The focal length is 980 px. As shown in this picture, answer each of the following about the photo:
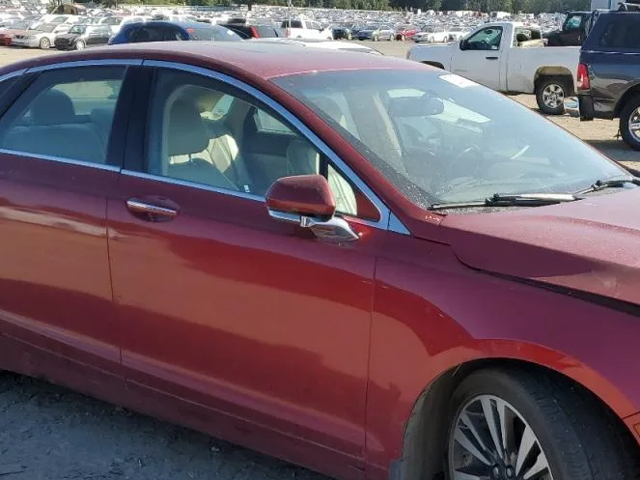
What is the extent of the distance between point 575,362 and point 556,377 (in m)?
0.17

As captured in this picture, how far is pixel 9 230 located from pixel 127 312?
811 millimetres

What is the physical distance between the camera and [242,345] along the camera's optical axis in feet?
11.9

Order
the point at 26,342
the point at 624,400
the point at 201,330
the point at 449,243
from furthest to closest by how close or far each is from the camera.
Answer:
the point at 26,342 → the point at 201,330 → the point at 449,243 → the point at 624,400

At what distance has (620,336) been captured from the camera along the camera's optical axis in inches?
106

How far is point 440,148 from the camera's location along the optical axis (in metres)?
3.82

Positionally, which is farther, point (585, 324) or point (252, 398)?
point (252, 398)

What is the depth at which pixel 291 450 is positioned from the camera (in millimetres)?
3568

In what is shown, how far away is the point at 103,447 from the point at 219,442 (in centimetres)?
50

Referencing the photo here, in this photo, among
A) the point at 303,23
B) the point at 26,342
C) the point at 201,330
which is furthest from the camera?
the point at 303,23

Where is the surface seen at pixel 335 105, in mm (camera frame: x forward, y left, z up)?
(3734, -62, 502)

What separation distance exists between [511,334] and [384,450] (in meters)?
0.68

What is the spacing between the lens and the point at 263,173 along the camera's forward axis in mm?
3729

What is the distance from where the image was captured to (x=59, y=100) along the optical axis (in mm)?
4569

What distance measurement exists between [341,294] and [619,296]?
0.96 metres

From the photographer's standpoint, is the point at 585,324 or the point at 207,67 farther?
the point at 207,67

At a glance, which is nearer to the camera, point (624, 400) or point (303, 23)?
point (624, 400)

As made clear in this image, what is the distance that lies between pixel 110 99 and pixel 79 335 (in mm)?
1009

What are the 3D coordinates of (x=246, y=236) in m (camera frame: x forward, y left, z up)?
(3.59, 0.26, 0.01)

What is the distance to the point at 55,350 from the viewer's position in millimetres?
4396

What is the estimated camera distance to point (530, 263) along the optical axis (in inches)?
116

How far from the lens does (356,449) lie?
3.35 meters

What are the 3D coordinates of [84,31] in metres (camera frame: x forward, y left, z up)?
(50.79, 11.63, 10.30)
